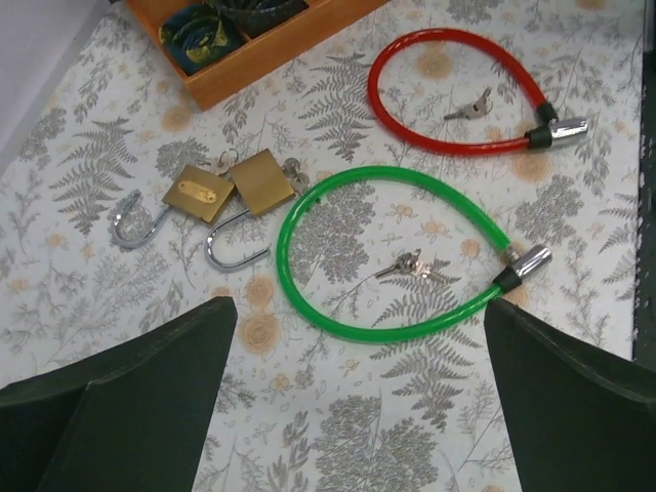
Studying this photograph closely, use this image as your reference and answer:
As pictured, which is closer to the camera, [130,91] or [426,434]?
[426,434]

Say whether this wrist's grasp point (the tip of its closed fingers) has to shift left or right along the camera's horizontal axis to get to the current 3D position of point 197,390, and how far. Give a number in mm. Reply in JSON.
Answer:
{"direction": "left", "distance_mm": 46}

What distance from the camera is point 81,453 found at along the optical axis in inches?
2.89

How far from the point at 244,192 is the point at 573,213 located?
0.337 m

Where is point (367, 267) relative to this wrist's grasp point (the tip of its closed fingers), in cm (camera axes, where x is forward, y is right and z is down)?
(28.7, 2.9, 0.0)

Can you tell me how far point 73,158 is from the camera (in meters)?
0.548

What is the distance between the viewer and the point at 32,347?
460mm

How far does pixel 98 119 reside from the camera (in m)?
0.567

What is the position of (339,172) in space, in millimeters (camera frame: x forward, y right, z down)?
(470, 14, -78)

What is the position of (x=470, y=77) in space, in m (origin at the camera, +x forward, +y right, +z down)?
(0.504, 0.168, -0.198)

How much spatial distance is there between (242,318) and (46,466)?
1.229 feet

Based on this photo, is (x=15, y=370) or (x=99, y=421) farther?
(x=15, y=370)

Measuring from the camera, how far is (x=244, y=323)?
0.434 m

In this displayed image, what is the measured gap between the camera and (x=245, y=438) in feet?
1.289

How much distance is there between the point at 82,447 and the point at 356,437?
1.109 feet

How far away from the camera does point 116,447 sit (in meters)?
0.083

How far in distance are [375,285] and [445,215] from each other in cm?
10.2

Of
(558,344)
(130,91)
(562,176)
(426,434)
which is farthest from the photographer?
(130,91)

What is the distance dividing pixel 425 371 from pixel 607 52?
42.8 centimetres

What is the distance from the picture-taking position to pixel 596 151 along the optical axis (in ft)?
1.453

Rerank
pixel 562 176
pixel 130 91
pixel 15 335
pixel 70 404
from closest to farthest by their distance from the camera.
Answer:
1. pixel 70 404
2. pixel 562 176
3. pixel 15 335
4. pixel 130 91

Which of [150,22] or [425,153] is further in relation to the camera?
[150,22]

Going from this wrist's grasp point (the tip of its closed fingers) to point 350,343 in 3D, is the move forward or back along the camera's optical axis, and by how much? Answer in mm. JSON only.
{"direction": "forward", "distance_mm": 261}

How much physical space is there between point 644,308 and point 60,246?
23.39 inches

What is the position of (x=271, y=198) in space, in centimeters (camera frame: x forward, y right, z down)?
(46.6, -5.8, -4.9)

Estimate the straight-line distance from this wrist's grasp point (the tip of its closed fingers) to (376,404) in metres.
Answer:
0.267

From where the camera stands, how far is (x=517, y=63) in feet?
1.606
